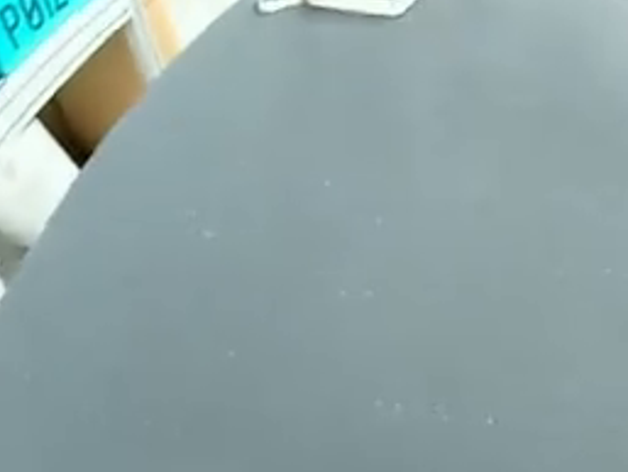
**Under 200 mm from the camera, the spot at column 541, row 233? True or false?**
False

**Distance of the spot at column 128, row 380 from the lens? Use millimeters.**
361 mm

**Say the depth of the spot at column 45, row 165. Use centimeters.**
121.1 cm

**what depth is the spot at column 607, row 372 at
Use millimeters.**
300 mm

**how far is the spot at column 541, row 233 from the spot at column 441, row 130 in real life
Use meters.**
0.145 m

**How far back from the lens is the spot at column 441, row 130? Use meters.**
0.471 m

